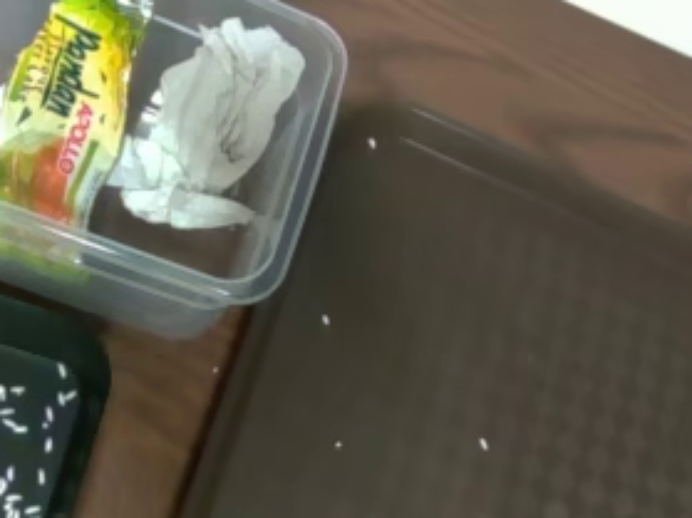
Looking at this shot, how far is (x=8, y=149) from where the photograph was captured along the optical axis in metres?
0.336

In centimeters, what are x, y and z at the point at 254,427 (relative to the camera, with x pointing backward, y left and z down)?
(-36.9, 4.3, 7.9)

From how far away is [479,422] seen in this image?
0.412 meters

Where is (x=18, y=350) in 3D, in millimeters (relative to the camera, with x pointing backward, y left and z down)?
(-344, 148, 41)

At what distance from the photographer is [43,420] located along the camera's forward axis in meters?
0.337

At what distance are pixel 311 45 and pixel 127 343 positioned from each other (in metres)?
0.155

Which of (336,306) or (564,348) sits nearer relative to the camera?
(336,306)

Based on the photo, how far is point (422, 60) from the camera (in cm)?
48.7

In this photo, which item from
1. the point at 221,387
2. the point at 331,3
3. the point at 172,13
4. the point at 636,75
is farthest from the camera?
the point at 636,75

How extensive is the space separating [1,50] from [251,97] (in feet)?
0.457

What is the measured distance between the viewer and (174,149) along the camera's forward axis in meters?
0.361

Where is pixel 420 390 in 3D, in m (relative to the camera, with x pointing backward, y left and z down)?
(-0.406, -0.035, 0.066)

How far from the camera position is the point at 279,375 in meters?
0.383

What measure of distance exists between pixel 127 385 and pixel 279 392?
7.2cm

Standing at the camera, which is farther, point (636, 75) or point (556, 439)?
point (636, 75)

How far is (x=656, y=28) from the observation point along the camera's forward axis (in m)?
0.553

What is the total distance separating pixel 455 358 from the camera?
0.420m

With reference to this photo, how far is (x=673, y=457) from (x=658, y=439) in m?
0.012

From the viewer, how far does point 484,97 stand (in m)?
0.492

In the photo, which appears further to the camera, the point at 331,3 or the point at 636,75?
the point at 636,75

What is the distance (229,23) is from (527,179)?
20.7 centimetres

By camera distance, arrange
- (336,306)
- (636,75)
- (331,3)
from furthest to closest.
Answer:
1. (636,75)
2. (331,3)
3. (336,306)

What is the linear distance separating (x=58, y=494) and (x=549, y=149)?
1.092ft
